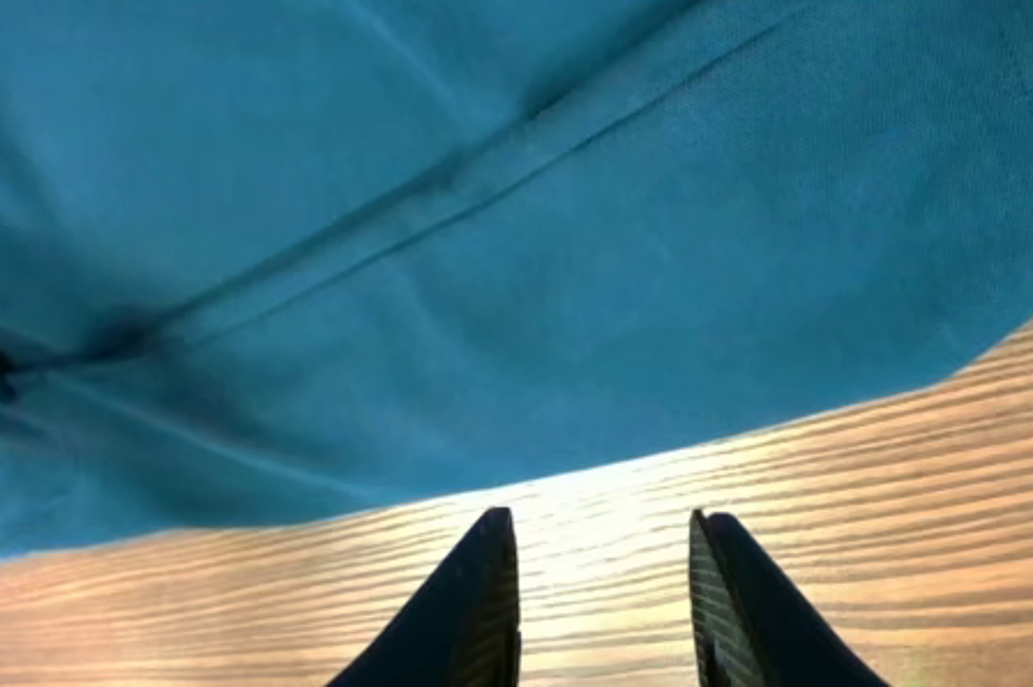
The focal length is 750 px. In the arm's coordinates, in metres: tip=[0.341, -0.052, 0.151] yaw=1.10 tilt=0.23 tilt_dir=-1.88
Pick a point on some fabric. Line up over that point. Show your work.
Fabric: pixel (455, 171)
Spot straight below the gripper: (741, 157)
Error right in the image ≈ -0.101 m
Error up in the image ≈ -0.014 m
Image right, in the arm's axes = (cos(yaw), sin(yaw)) = (cos(1.10), sin(1.10)) = (0.454, 0.891)
Image up, in the arm's axes = (-sin(yaw), cos(yaw)) = (-0.891, 0.454)
Move = error right × image right + error up × image up = -0.101 × (0.454, 0.891) + (-0.014) × (-0.891, 0.454) = (-0.033, -0.096) m
Target = tip + move = (0.341, -0.052) + (-0.033, -0.096) = (0.308, -0.148) m
Distance to move = √((-0.033)² + (-0.096)²) = 0.102 m
Lined up before the move (within 0.02 m)? 0.102 ≥ 0.02, so no
